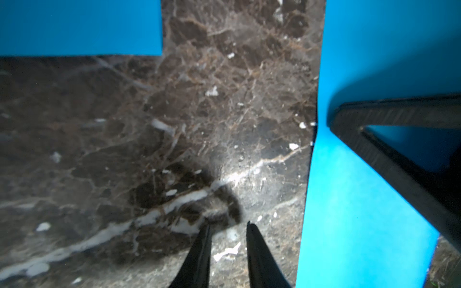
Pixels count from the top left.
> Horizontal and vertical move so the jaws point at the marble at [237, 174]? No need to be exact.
That's 0.01 m to the right and 0.03 m up.
